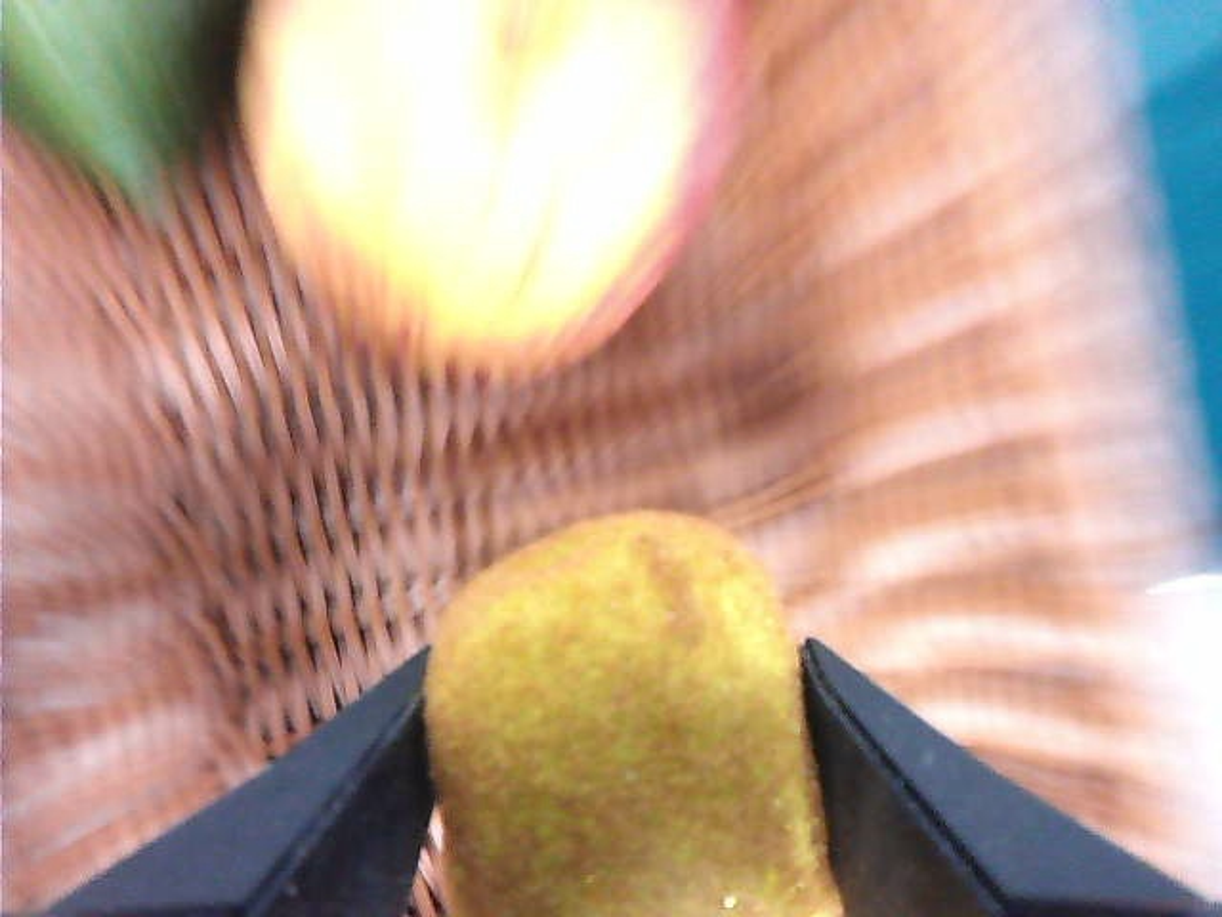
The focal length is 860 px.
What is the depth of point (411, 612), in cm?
17.7
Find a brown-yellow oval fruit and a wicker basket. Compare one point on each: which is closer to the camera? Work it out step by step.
Brown-yellow oval fruit: at (621, 759), depth ≈ 9.7 cm
Wicker basket: at (898, 367), depth ≈ 16.6 cm
Depths: 9.7 < 16.6
Answer: brown-yellow oval fruit
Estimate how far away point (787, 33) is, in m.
0.17
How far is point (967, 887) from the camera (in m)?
0.07
